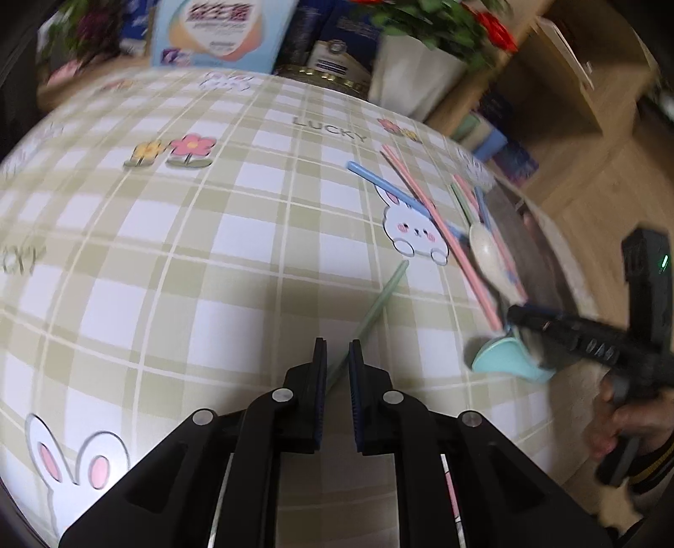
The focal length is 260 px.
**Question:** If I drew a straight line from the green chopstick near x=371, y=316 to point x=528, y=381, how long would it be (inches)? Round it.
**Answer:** 7 inches.

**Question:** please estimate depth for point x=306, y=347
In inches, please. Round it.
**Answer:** 5 inches.

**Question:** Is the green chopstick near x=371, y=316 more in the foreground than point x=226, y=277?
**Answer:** Nope.

